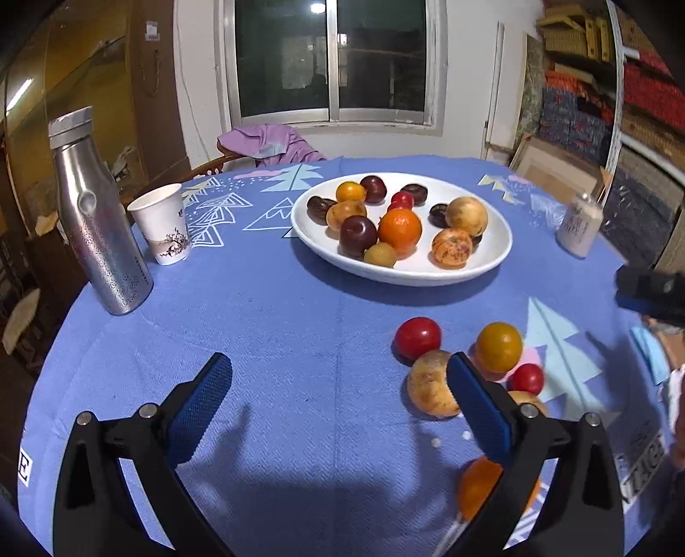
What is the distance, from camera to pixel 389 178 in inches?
14.97

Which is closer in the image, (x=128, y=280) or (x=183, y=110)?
(x=128, y=280)

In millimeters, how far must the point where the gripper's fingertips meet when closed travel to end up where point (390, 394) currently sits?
62

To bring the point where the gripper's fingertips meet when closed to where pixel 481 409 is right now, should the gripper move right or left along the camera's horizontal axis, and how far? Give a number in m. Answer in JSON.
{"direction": "right", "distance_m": 0.050}

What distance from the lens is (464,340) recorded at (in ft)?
0.63

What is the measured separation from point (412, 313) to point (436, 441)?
0.11m

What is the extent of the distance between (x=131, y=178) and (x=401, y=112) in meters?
1.44

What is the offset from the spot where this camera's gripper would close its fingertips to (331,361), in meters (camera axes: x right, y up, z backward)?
(-0.005, -0.022, -0.053)

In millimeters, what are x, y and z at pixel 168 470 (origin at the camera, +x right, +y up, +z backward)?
(-41, -46, -41)

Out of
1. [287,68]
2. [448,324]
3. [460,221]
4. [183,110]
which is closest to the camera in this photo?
[448,324]

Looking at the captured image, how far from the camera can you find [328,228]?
1.007ft

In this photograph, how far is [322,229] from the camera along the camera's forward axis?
30.4cm

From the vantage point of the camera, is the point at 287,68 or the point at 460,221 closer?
the point at 460,221

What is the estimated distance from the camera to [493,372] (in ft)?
0.54

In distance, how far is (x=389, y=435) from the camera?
0.14 m

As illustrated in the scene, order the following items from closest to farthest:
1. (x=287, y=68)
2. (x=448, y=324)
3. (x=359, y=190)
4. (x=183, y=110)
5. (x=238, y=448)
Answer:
1. (x=238, y=448)
2. (x=448, y=324)
3. (x=359, y=190)
4. (x=183, y=110)
5. (x=287, y=68)

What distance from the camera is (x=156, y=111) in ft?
2.49

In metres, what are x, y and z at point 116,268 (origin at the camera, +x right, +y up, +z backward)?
(-0.219, 0.014, -0.191)

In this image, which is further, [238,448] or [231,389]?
[231,389]

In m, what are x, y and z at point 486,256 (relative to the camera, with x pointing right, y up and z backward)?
(0.156, 0.027, -0.248)

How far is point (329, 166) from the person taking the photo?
0.49 meters

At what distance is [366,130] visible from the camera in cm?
121.2

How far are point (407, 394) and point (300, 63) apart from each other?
1531 millimetres

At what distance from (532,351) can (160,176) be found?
4.194ft

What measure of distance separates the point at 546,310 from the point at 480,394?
21.1cm

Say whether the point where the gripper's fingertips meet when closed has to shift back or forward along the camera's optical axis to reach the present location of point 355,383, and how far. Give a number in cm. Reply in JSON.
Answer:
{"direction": "forward", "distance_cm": 3.9}
